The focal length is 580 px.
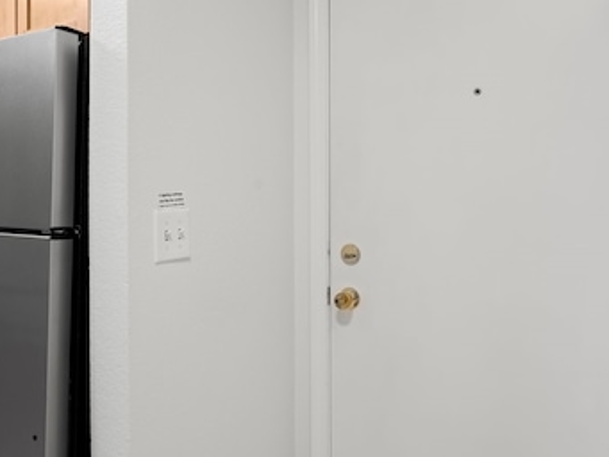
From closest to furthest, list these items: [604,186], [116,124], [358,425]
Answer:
[116,124] → [604,186] → [358,425]

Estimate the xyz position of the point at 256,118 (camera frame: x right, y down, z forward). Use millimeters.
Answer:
(-148, -332, 1730)

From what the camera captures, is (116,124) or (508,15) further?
(508,15)

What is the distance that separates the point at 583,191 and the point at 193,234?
3.33 feet

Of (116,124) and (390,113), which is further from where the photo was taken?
(390,113)

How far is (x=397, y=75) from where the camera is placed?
1747mm

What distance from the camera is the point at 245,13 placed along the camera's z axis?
65.6 inches

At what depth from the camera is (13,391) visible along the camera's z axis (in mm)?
1417

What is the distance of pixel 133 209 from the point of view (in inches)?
51.7

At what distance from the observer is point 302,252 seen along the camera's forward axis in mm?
1948

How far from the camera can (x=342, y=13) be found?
5.96ft

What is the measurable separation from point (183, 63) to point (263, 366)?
0.94 meters

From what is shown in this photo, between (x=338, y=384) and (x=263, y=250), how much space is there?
1.66ft

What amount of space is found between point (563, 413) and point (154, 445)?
1.06 metres

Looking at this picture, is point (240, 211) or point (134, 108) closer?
point (134, 108)

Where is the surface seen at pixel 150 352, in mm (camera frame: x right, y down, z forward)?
(-370, 294, 1385)

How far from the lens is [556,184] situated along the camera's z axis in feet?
5.21

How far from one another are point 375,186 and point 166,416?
35.1 inches

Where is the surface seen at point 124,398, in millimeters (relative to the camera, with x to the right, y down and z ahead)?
(-417, 390, 1335)

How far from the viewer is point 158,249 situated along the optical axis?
1.39m

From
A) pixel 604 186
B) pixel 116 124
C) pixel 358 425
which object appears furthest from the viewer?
pixel 358 425

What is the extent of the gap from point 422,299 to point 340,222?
343mm

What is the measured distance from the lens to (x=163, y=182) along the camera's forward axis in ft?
4.59
